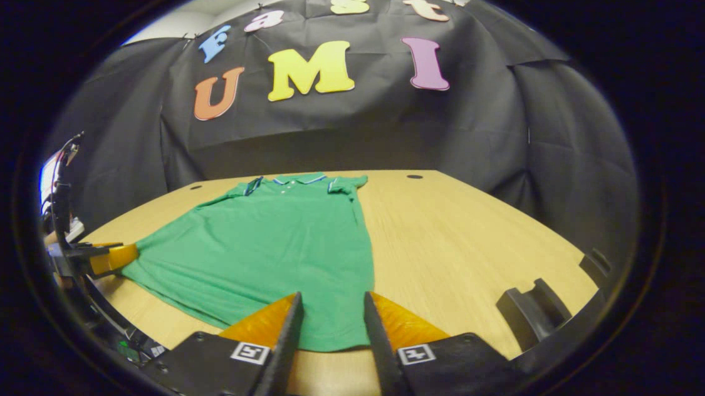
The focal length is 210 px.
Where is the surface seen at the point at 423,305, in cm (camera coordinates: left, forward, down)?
(-6.9, 15.3, 11.1)

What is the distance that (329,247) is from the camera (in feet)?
0.857

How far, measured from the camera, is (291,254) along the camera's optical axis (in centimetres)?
24.3

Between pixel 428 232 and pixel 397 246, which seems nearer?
pixel 397 246

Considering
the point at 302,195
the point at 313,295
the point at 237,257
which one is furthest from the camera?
the point at 302,195

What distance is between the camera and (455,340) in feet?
0.206

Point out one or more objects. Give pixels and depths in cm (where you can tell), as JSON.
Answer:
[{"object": "black holder", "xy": [529, 307]}, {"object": "shirt", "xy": [272, 244], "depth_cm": 26.6}]

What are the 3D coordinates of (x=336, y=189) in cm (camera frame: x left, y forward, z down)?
(3.8, 49.0, -2.3)

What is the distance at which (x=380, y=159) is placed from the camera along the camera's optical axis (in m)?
0.762

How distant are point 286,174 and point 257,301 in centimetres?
69.4

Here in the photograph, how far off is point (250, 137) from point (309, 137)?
0.255m

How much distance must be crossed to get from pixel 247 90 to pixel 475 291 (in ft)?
3.294

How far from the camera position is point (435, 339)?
7.4 centimetres

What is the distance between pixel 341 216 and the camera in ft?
1.172

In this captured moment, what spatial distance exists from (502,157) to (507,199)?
20.1 cm

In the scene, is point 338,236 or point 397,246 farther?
point 338,236

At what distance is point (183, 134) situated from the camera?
711mm

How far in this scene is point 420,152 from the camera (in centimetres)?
73.9
